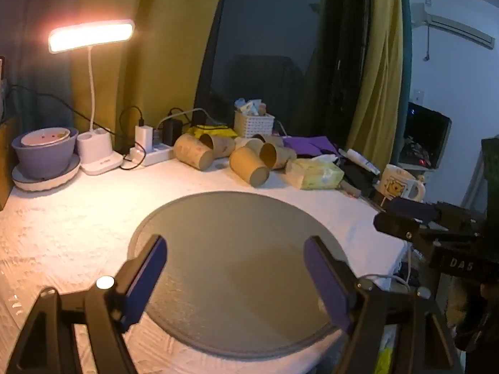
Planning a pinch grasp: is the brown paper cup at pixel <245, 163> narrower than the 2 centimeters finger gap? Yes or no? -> No.
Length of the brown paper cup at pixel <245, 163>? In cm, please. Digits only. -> 9.7
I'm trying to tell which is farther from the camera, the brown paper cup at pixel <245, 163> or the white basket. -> white basket
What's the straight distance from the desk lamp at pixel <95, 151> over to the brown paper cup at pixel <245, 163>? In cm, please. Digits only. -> 34.4
